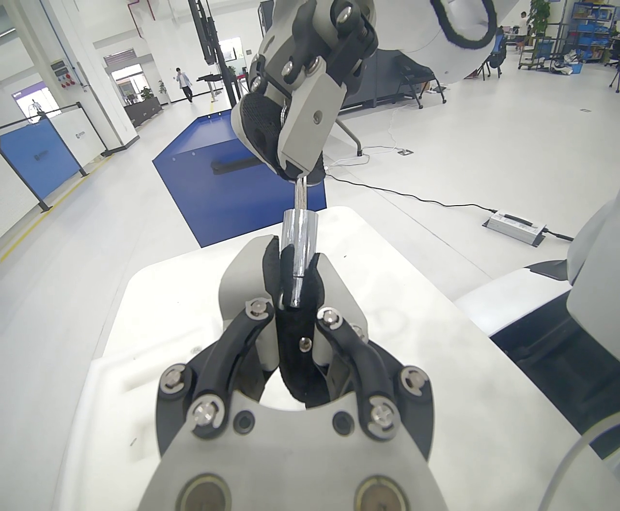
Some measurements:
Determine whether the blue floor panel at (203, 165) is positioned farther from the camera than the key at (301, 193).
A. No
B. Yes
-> B
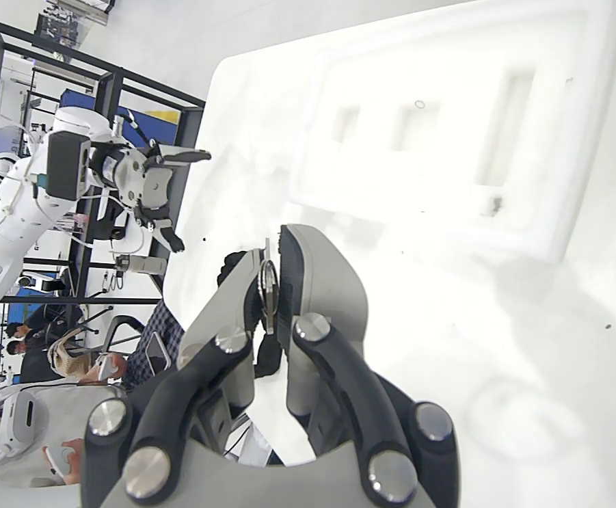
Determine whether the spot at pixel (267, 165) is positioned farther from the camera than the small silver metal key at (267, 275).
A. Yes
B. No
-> A
